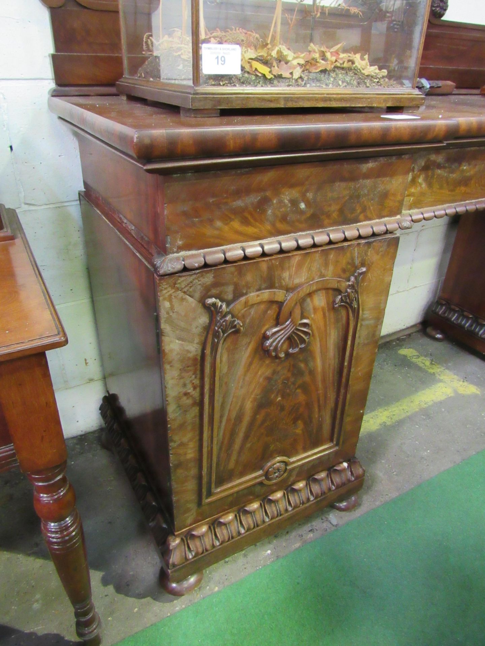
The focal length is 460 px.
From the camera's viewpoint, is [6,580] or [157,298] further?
[6,580]

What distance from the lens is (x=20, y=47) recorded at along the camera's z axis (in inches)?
39.2

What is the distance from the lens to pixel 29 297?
705mm

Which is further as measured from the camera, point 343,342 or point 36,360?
point 343,342

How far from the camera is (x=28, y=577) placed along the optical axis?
1090 mm

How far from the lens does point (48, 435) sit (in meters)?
0.68

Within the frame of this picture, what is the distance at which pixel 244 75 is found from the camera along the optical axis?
0.78 meters

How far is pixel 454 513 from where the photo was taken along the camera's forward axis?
4.19 ft

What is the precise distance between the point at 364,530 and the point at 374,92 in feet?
3.50

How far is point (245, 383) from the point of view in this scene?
91 cm

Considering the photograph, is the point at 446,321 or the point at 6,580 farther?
the point at 446,321

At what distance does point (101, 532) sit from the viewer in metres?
1.20

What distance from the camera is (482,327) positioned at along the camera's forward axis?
194 centimetres

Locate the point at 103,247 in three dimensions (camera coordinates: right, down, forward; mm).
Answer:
(-314, -172, 1035)

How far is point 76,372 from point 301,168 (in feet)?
3.17

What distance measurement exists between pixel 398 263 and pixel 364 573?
124 centimetres

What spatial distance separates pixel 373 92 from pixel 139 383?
30.6 inches

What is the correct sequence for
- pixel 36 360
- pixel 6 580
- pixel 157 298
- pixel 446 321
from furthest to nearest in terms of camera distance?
pixel 446 321, pixel 6 580, pixel 157 298, pixel 36 360

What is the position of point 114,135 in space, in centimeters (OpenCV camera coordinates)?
(-18, -27, 65)

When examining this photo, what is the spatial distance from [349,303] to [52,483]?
0.65 m

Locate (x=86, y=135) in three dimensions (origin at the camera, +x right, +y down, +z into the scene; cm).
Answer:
(-30, -36, 87)

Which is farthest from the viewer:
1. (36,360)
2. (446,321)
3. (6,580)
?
(446,321)

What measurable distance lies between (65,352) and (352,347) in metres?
0.84
